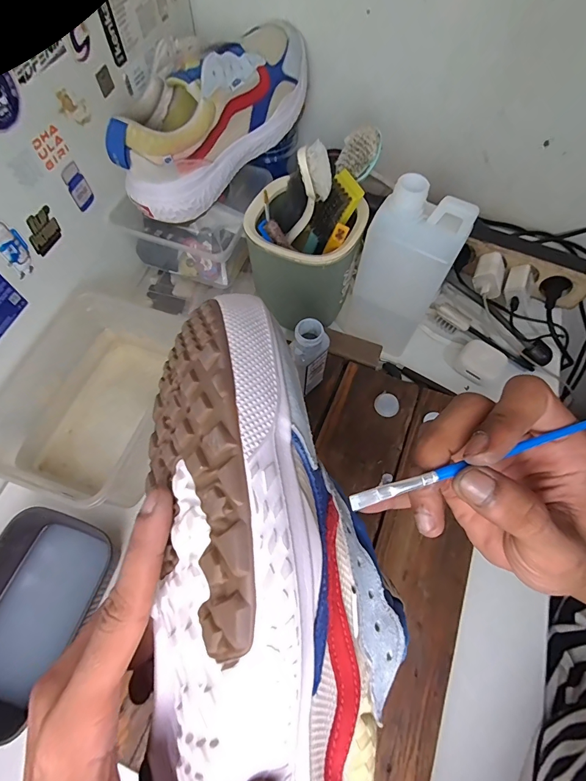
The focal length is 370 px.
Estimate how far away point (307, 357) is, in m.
0.38
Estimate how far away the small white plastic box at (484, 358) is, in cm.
48.0
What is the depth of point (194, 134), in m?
0.39
